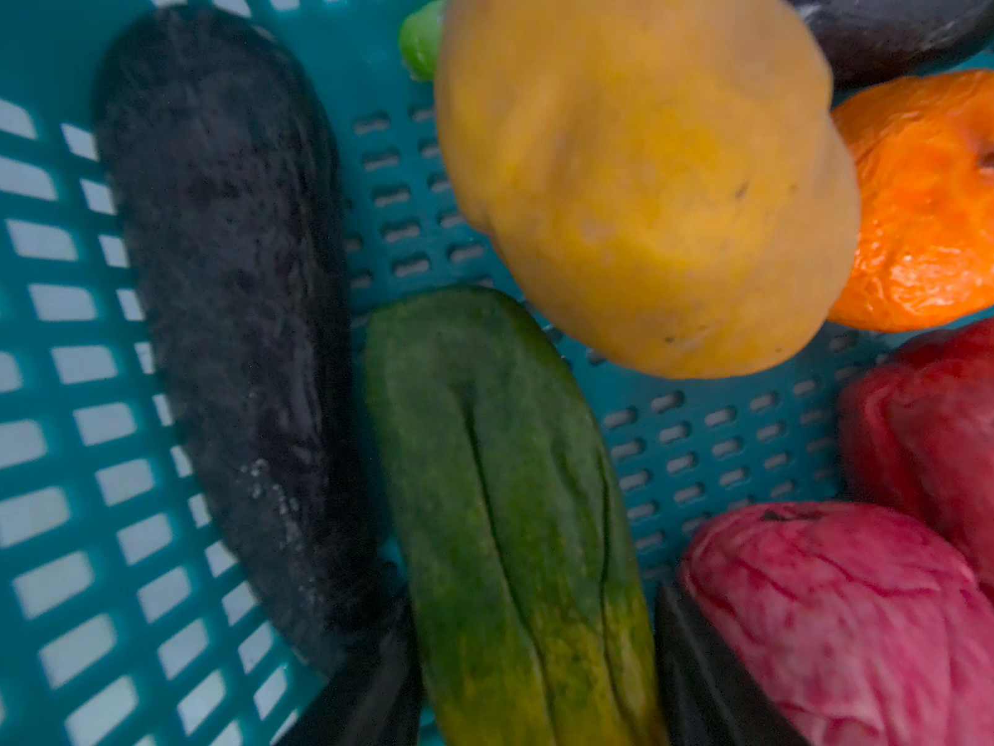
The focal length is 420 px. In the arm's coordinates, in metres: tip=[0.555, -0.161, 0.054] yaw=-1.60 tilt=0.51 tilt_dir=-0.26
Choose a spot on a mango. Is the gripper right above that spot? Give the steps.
Mango: pixel (643, 193)
Where the gripper would land: (542, 609)
Gap right in the picture ~ 0.008 m
Gap up in the picture ~ 0.070 m
Picture right, in the arm's axes = (cos(yaw), sin(yaw)) = (cos(-1.60), sin(-1.60)) = (-0.029, -1.000)
Picture up, in the arm's axes = (-sin(yaw), cos(yaw)) = (1.000, -0.029)
Move = gap right * picture right + gap up * picture up = 0.008 * (-0.029, -1.000) + 0.070 * (1.000, -0.029) = (0.070, -0.010) m
Goal = tip + move = (0.555, -0.161) + (0.070, -0.010) = (0.625, -0.171) m
Distance to move = sqrt(0.070**2 + (-0.010)**2) = 0.071 m
Lined up (within 0.02 m)? 0.071 >= 0.02, so no
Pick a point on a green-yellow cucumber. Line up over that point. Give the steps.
Green-yellow cucumber: pixel (508, 483)
Where the gripper would land: (542, 609)
Gap right in the picture ~ -0.008 m
Gap up in the picture ~ 0.031 m
Picture right, in the arm's axes = (cos(yaw), sin(yaw)) = (cos(-1.60), sin(-1.60)) = (-0.029, -1.000)
Picture up, in the arm's axes = (-sin(yaw), cos(yaw)) = (1.000, -0.029)
Move = gap right * picture right + gap up * picture up = -0.008 * (-0.029, -1.000) + 0.031 * (1.000, -0.029) = (0.031, 0.007) m
Goal = tip + move = (0.555, -0.161) + (0.031, 0.007) = (0.586, -0.154) m
Distance to move = sqrt(0.031**2 + 0.007**2) = 0.032 m
Lined up already (within 0.02 m)? 0.032 >= 0.02, so no
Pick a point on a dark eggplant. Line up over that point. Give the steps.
Dark eggplant: pixel (237, 309)
Where the gripper would land: (542, 609)
Gap right in the picture ~ -0.057 m
Gap up in the picture ~ 0.060 m
Picture right, in the arm's axes = (cos(yaw), sin(yaw)) = (cos(-1.60), sin(-1.60)) = (-0.029, -1.000)
Picture up, in the arm's axes = (-sin(yaw), cos(yaw)) = (1.000, -0.029)
Move = gap right * picture right + gap up * picture up = -0.057 * (-0.029, -1.000) + 0.060 * (1.000, -0.029) = (0.062, 0.055) m
Goal = tip + move = (0.555, -0.161) + (0.062, 0.055) = (0.617, -0.106) m
Distance to move = sqrt(0.062**2 + 0.055**2) = 0.083 m
Lined up already (within 0.02 m)? 0.083 >= 0.02, so no
